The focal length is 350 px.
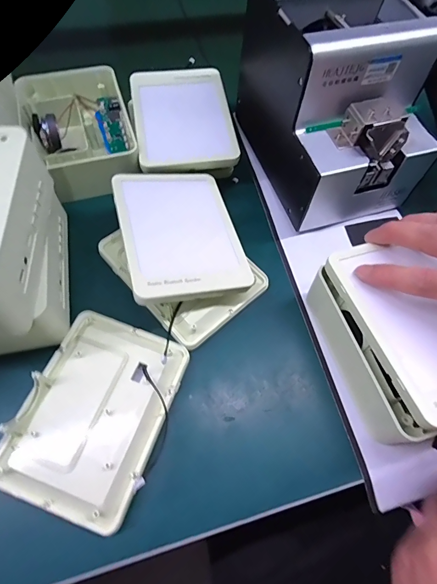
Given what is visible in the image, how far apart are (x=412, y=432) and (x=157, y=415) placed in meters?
0.176

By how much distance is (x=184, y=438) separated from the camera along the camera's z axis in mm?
267

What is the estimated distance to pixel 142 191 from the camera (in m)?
0.325

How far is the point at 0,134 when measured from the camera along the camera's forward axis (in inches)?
9.69

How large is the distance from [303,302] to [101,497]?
22.0 cm

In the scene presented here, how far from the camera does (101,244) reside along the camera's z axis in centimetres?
33.0

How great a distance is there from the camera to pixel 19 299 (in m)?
0.229

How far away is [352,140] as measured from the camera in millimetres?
304

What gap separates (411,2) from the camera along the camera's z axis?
0.303 m

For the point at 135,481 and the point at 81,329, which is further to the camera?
the point at 81,329

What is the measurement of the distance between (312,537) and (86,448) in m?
0.252

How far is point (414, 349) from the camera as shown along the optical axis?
236 millimetres

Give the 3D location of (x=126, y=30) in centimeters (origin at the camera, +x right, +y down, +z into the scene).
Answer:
(-14.8, -42.3, 57.1)

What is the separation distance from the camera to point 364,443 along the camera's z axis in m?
0.270

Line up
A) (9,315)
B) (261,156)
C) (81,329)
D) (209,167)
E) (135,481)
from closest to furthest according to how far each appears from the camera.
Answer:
(9,315) < (135,481) < (81,329) < (209,167) < (261,156)

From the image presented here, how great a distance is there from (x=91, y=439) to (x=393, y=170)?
13.10 inches

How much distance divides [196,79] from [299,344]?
30.8 centimetres

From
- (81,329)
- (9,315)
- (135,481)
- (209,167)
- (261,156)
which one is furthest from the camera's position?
(261,156)

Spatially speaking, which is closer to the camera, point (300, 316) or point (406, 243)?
point (406, 243)

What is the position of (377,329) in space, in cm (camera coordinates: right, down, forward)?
(11.0, 2.6, 24.4)

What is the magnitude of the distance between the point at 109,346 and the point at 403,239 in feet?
0.776

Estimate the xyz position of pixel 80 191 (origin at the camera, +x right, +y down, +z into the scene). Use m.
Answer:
(-0.139, -0.101, 0.354)

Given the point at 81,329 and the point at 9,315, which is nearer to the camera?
the point at 9,315
